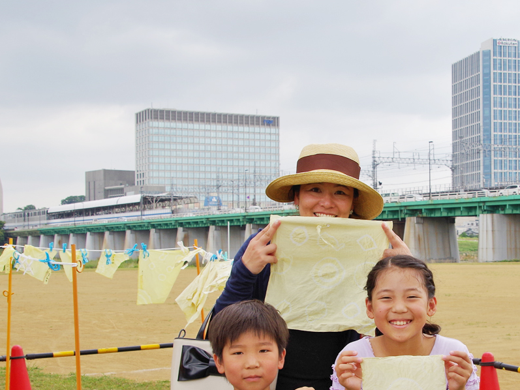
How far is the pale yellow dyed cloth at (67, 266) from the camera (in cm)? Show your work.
Edges: (62, 250), (71, 281)
True size ≈ 36.7 cm
Size in pixels = sqrt((71 - 62)^2 + (281 - 250)^2) = 32 px
Focal length ≈ 660 px
Distance = focal length * true size / size in pixels = 660 * 36.7 / 32 = 756.9 cm
